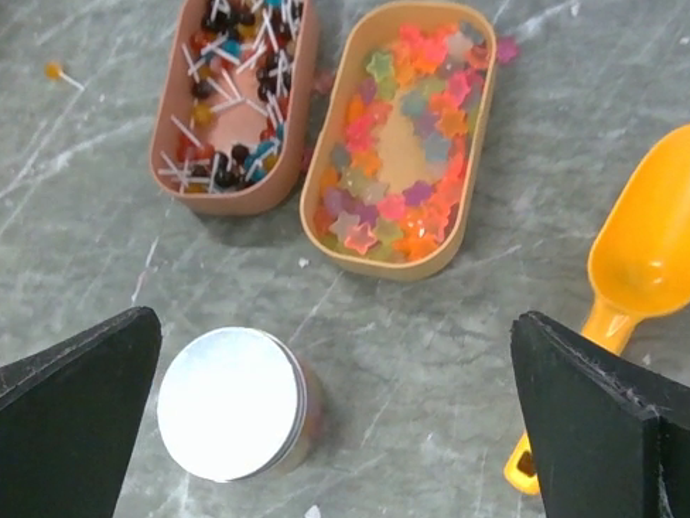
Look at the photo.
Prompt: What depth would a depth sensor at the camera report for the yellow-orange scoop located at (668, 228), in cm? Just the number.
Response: 34.5

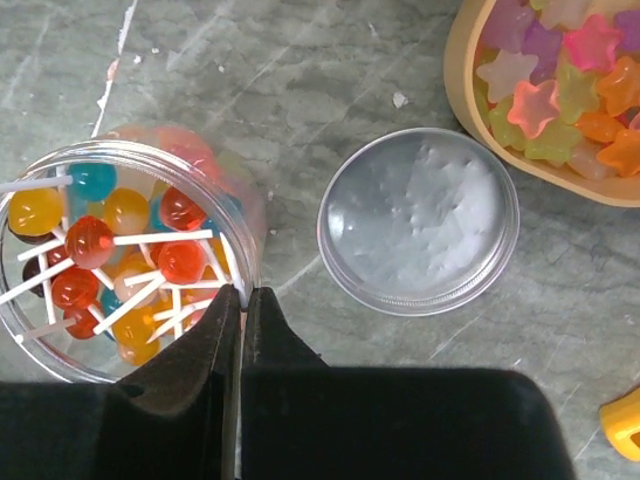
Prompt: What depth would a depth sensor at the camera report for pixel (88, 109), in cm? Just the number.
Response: 21.5

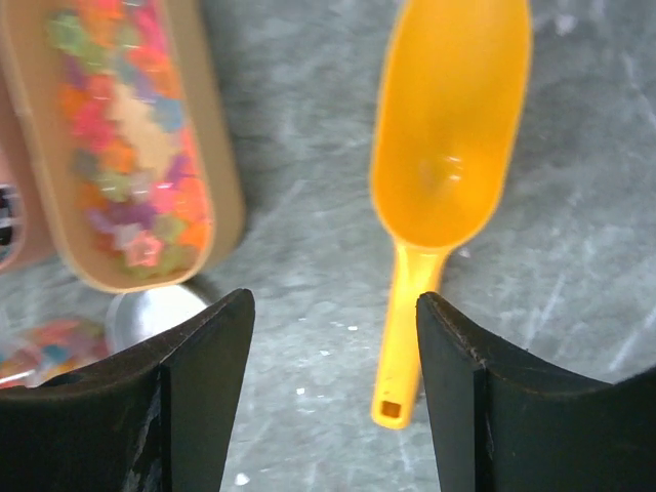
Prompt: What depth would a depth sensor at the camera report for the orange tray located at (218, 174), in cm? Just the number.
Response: 23.9

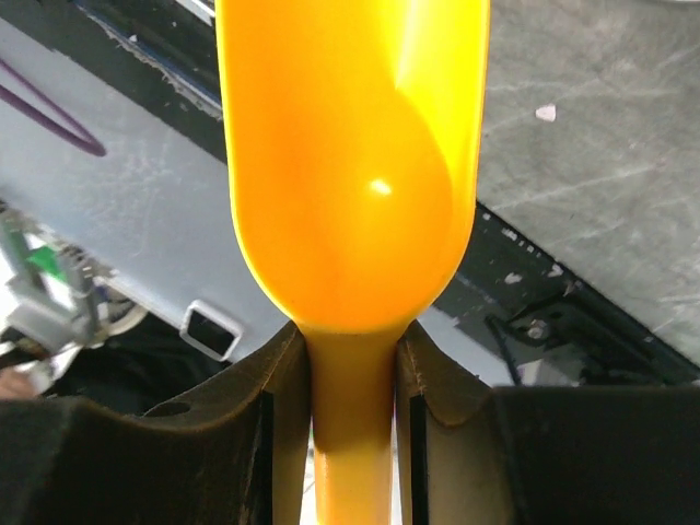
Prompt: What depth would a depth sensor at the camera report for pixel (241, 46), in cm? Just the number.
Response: 10.4

